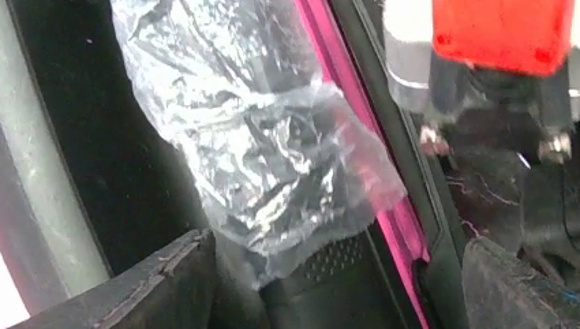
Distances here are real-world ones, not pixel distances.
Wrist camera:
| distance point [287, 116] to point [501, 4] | 0.07 m |
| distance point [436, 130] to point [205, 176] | 0.06 m |
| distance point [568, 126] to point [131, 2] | 0.10 m |
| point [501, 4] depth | 0.08 m |
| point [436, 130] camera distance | 0.10 m |
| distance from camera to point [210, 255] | 0.14 m |
